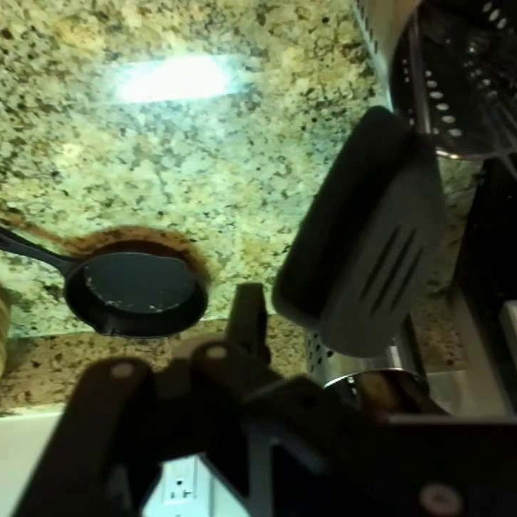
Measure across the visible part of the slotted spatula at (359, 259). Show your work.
True size ~ 10.9 cm
Endpoints: (319, 334), (424, 141)
Size in the image = sqrt((424 - 319)**2 + (334 - 141)**2) = 220 px
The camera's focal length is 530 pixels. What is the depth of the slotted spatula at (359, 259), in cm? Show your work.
Distance from the camera = focal length * true size / size in the image = 530 * 10.9 / 220 = 26.3 cm
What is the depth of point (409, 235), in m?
0.279
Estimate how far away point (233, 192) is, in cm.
54.3
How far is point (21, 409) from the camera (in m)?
0.620
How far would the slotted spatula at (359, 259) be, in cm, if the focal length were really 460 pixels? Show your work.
Distance from the camera = focal length * true size / size in the image = 460 * 10.9 / 220 = 22.8 cm
